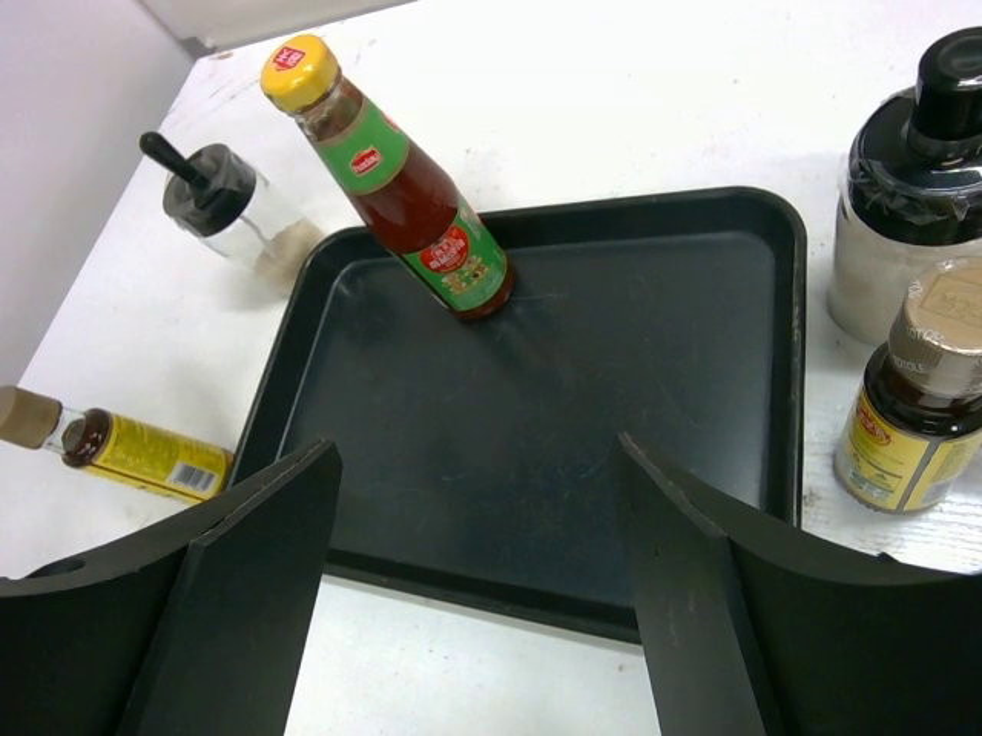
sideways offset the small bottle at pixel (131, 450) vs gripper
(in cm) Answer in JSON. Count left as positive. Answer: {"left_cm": 21}
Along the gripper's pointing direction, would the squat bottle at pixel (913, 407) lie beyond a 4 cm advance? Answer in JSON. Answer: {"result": false}
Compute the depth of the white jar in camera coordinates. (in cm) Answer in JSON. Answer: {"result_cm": 21}
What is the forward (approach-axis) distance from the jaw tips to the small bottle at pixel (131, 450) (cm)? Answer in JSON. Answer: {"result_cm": 11}
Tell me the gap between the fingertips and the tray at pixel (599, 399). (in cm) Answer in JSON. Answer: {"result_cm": 20}
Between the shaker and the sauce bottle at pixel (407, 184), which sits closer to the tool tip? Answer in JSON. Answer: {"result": "sauce bottle"}
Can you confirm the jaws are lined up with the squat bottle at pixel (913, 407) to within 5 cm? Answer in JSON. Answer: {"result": false}
